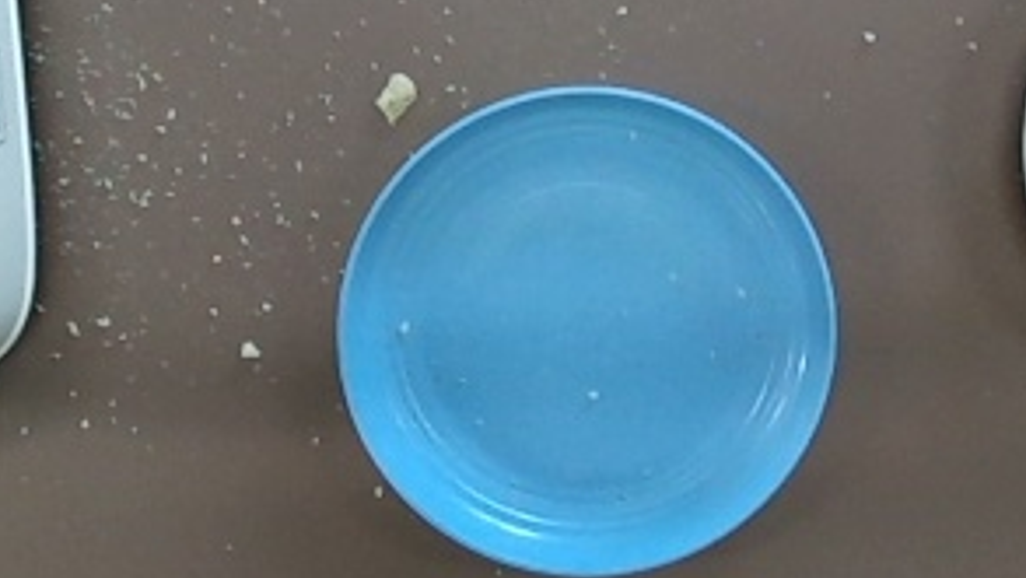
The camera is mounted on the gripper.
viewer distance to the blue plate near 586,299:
55.6 centimetres.
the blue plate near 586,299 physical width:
19.7 centimetres.
